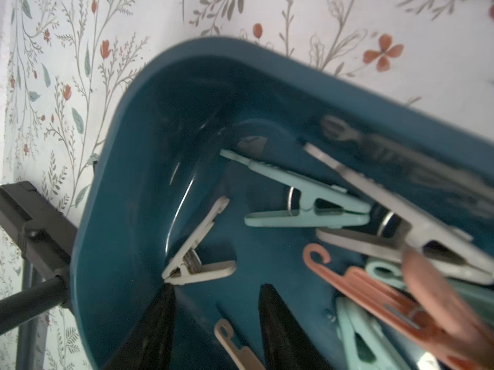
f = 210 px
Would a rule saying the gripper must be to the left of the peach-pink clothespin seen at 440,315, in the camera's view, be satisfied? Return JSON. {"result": "yes"}
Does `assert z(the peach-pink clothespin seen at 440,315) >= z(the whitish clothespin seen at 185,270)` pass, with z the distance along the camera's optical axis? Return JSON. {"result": "no"}
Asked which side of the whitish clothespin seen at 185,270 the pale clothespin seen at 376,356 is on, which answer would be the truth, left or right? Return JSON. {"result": "right"}
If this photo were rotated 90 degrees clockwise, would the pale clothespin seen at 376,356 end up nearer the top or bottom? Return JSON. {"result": "bottom"}
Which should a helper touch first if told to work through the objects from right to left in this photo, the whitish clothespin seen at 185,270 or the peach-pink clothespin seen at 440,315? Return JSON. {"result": "the peach-pink clothespin"}
